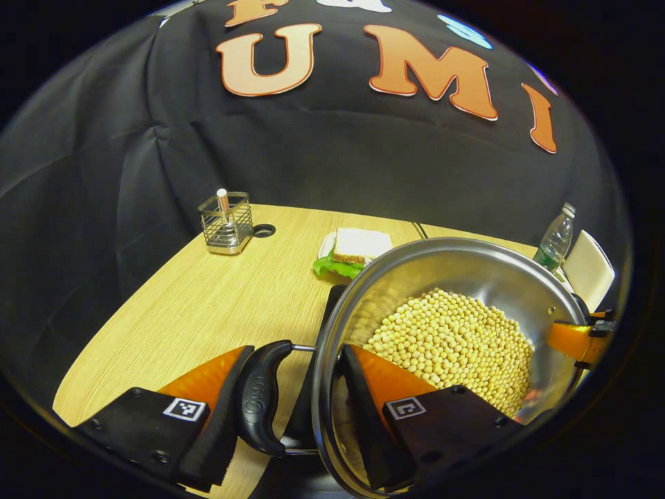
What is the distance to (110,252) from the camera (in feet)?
1.203

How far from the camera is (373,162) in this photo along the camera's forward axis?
1.599ft

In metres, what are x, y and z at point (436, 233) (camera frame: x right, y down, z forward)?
(0.282, -0.049, 0.545)

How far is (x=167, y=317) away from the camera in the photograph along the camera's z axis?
0.721 ft

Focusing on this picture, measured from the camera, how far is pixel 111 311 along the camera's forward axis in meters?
0.369

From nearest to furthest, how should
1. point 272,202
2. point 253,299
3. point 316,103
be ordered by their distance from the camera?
point 253,299 < point 316,103 < point 272,202

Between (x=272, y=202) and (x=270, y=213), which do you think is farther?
(x=272, y=202)

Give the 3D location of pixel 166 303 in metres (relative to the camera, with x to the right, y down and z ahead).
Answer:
(-0.234, 0.090, 0.239)

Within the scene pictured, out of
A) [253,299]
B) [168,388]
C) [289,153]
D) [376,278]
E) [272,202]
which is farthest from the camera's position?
[272,202]

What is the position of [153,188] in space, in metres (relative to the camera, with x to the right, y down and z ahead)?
(-0.529, -0.217, 0.474)

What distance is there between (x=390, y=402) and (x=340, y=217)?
1.611ft

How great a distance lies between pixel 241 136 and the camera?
0.476 metres

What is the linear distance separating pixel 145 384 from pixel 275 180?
585 millimetres

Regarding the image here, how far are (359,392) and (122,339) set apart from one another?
30.7cm

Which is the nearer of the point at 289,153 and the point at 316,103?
the point at 316,103

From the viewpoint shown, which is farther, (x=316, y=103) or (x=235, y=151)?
(x=235, y=151)

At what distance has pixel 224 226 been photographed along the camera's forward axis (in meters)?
0.328

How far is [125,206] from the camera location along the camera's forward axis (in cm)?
39.2

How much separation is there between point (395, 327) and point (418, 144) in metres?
0.465

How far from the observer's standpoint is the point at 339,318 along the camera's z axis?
0.125m

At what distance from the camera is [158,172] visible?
475 mm

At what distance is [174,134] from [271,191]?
1.248 ft

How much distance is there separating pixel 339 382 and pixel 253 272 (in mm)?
256
